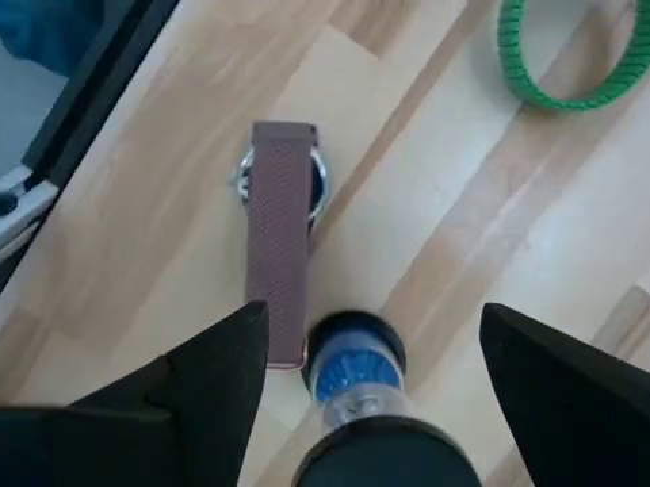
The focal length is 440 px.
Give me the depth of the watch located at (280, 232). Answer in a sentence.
Along the camera's viewing axis, the watch located at (280, 232) is 17.0 cm out.
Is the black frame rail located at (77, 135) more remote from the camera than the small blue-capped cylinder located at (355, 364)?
yes
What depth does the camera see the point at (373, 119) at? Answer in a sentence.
The distance from the camera to the point at (373, 119) is 18.7 cm.
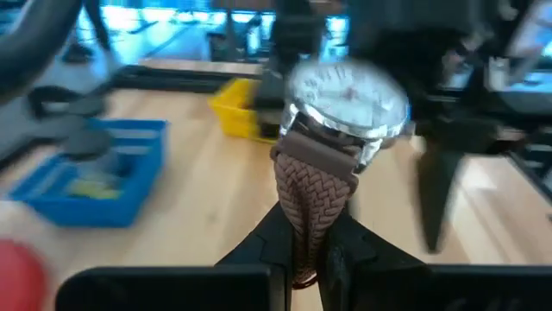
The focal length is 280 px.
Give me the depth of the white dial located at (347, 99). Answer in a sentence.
Along the camera's viewing axis, the white dial located at (347, 99) is 7.8 cm out.
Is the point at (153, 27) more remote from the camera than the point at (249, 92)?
yes
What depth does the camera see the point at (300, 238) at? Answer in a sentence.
The distance from the camera to the point at (300, 238) is 8.1 cm.
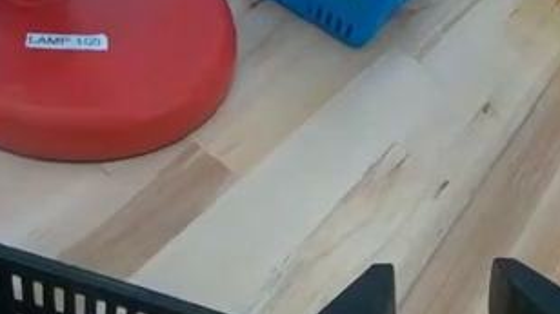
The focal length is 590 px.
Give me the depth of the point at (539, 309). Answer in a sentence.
Along the camera's viewing axis, the point at (539, 309) is 7.6 cm out.
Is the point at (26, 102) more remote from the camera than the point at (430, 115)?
no
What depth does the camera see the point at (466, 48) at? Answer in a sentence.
The distance from the camera to the point at (466, 48) is 39.1 cm.
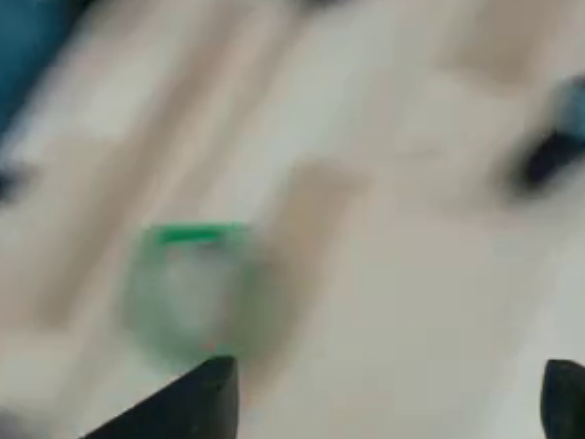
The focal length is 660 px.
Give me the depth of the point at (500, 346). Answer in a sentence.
Along the camera's viewing axis, the point at (500, 346) is 29.7 cm out.
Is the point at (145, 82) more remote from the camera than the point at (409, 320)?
yes
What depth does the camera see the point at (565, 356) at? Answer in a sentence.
The distance from the camera to the point at (565, 356) is 29.2 cm.
